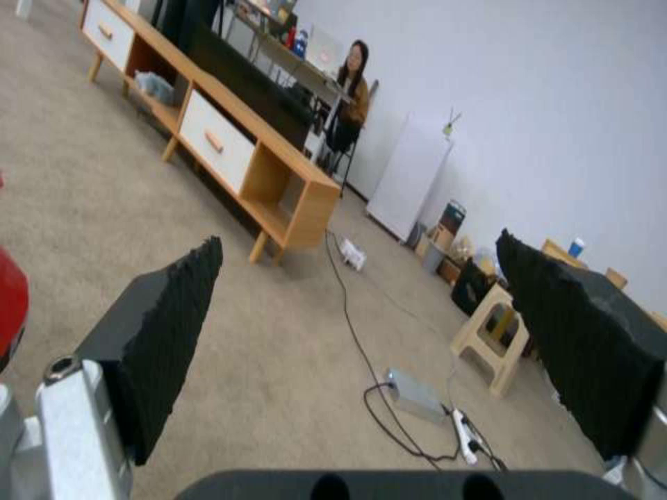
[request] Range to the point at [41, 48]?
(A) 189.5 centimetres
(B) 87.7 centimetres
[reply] (A) 189.5 centimetres
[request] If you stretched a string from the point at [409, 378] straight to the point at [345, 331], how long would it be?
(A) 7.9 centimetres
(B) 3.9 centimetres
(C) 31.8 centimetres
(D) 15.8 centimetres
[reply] (C) 31.8 centimetres
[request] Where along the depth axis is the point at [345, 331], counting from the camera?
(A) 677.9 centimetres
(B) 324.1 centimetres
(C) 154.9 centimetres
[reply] (C) 154.9 centimetres
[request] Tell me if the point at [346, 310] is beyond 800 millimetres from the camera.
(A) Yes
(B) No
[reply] (A) Yes
